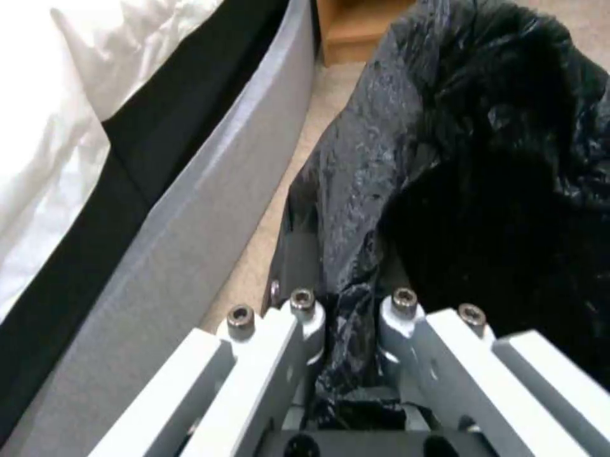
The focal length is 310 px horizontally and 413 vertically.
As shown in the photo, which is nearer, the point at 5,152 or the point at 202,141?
the point at 5,152

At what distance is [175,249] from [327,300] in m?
0.458

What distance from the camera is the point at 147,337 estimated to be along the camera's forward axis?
48.0 centimetres

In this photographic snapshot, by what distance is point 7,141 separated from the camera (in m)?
0.246

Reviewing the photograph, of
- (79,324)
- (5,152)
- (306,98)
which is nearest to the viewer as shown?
(5,152)

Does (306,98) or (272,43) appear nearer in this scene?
(272,43)

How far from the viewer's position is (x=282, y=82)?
71.1cm

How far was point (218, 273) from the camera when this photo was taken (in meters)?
0.597

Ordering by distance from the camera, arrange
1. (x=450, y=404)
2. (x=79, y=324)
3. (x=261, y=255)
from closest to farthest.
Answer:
(x=450, y=404) < (x=79, y=324) < (x=261, y=255)

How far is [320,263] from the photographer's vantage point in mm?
105

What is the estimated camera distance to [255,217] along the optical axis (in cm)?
67.2

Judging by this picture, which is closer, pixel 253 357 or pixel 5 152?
pixel 253 357

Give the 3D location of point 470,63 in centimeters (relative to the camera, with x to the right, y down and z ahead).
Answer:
(7.1, -5.3, 13.2)

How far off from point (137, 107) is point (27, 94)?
0.189 meters

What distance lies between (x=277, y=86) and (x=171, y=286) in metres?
0.396

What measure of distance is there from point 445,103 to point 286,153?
63.5 centimetres

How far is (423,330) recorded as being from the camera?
0.081m

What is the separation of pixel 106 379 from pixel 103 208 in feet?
0.598

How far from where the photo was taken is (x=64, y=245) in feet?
1.188

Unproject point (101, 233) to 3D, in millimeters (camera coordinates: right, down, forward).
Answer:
(-271, 6, 409)

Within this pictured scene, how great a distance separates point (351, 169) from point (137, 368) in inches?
19.30

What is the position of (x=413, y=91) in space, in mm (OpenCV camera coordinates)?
(42, -40, 120)

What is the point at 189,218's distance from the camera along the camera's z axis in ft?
1.688
